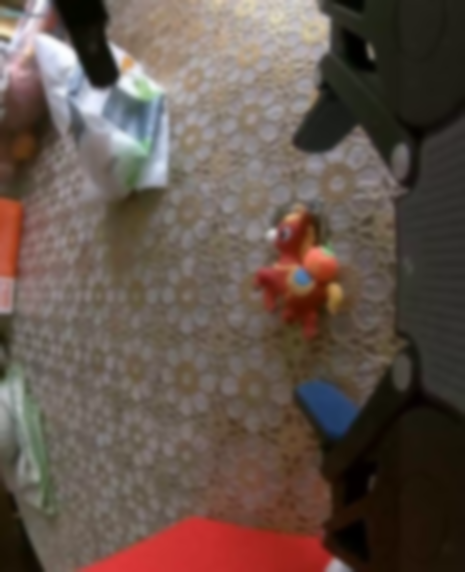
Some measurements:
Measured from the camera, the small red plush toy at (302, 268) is 5.9 inches away.
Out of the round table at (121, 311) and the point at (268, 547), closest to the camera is the point at (268, 547).
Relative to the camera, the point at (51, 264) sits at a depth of 12.0 inches.
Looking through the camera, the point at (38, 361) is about 12.3 inches away.
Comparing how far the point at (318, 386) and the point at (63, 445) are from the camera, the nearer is the point at (318, 386).
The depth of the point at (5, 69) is 11.5 inches.
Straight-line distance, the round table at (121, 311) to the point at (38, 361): 5.8 inches.
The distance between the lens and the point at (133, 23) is 10.7 inches.
